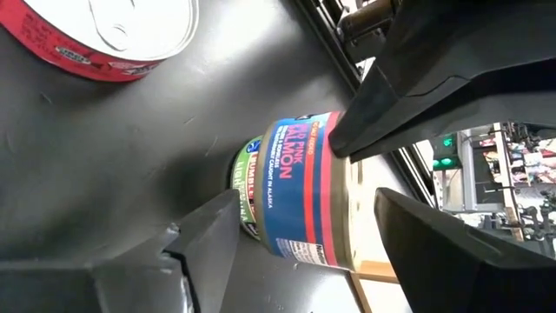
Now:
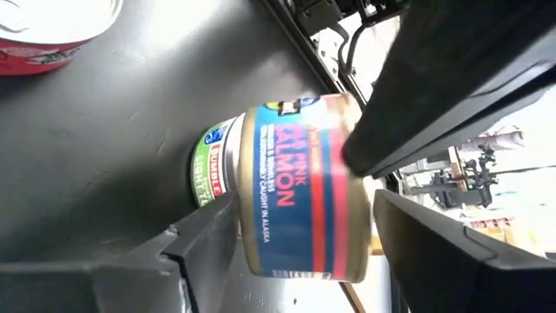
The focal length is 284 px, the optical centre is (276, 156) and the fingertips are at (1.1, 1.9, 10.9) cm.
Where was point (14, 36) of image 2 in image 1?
[118, 53]
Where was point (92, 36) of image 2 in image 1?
[169, 55]
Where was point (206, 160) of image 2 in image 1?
[245, 166]
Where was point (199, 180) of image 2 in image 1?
[237, 183]
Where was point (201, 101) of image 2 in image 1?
[247, 115]
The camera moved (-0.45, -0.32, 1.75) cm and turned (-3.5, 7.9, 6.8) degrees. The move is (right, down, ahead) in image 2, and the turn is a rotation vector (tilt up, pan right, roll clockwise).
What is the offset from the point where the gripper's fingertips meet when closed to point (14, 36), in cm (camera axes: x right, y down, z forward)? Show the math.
In image 1: (118, 53)
Lens distortion: small
Corrected for the turn = (118, 53) rotated by (3.5, -7.9, -6.8) degrees = (43, 46)
Shift in x = 43 - 14 = 29 px
Pixels from centre = 43 - 276 = -233 px
Depth = (focal length * move right - pixels from centre * move ahead) / shift = (284 * (-0.45) - (-233) * 1.75) / 29 = (-127.8 - (-407.75)) / 29 = 279.95 / 29 = 9.7 cm
Right of the camera = (x - centre x) * depth / focal length = (14 - 276) * 9.7 / 284 = -8.9 cm
Down from the camera = (y - centre y) * depth / focal length = (36 - 156) * 9.7 / 284 = -4.1 cm
Offset = (right, down, depth) - fingertips = (-8.9, -4.1, 9.7) - (1.1, 1.9, 10.9) = (-10.0, -6.0, -1.2) cm
If I closed now, would that point be between the fingertips? no
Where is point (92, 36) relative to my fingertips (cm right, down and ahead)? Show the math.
In image 1: (169, 55)
Lens distortion: small, but the parallax is too slight for a reliable depth
Depth ~ 11.1 cm
Right of the camera ~ -7.3 cm
Down from the camera ~ -4.8 cm
Offset = (right, down, depth) - fingertips = (-7.3, -4.8, 11.1) - (1.1, 1.9, 10.9) = (-8.4, -6.7, 0.2) cm
If I closed now, would that point be between the fingertips? no
